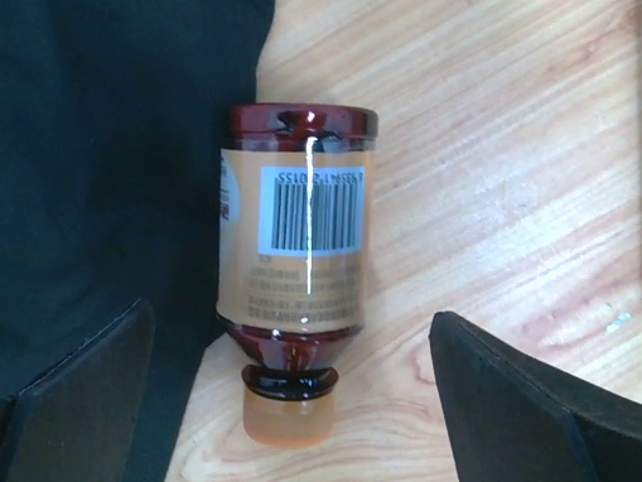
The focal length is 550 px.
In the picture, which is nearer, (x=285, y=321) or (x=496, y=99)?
(x=285, y=321)

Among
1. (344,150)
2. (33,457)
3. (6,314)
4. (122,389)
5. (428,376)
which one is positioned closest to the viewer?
(33,457)

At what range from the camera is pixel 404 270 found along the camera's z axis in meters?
0.19

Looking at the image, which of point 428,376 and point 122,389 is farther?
point 428,376

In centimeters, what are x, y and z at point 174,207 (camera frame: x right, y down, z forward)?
(-4.6, -1.0, 16.8)

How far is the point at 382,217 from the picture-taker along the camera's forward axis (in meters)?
0.18

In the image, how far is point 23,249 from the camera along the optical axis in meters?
0.16

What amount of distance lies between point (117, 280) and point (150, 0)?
0.08m

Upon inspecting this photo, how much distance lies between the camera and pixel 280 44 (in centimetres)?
17.5

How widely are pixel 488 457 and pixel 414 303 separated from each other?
0.291 feet

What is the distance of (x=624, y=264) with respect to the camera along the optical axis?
0.19 metres

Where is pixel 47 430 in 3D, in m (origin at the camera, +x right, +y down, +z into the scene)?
(-0.043, 0.030, 0.083)

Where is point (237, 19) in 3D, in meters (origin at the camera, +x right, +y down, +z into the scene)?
(-0.025, -0.066, 0.163)

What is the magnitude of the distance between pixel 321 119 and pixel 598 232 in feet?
0.36

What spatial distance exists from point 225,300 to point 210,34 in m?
0.08

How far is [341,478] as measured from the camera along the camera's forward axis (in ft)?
0.66

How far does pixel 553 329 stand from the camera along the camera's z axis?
193 millimetres

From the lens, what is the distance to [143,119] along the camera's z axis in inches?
6.25

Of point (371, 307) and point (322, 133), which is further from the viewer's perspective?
point (371, 307)

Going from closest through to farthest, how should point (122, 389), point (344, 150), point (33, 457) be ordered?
1. point (33, 457)
2. point (122, 389)
3. point (344, 150)

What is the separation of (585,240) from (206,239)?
12.7 centimetres

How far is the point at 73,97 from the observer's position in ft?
0.50

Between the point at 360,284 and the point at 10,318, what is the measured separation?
0.367ft
